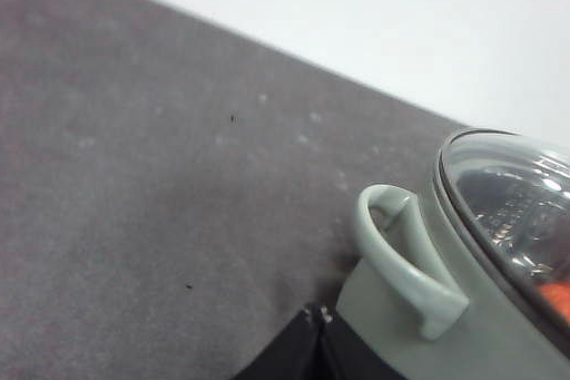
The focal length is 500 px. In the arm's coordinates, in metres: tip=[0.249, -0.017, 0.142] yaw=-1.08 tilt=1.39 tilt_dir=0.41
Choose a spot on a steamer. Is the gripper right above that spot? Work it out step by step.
Steamer: pixel (443, 349)
Going straight down, the gripper lands: below the image
Gap right in the image ≈ 0.067 m
Gap up in the image ≈ 0.043 m
Image right, in the arm's axes = (cos(yaw), sin(yaw)) = (cos(-1.08), sin(-1.08)) = (0.471, -0.882)
Image up, in the arm's axes = (-sin(yaw), cos(yaw)) = (0.882, 0.471)
Move = gap right × image right + gap up × image up = 0.067 × (0.471, -0.882) + 0.043 × (0.882, 0.471) = (0.069, -0.039) m
New position = tip + move = (0.249, -0.017) + (0.069, -0.039) = (0.318, -0.056) m
Length of the move = √(0.069² + (-0.039)²) = 0.079 m
Lined up (within 0.02 m)? 0.079 ≥ 0.02, so no
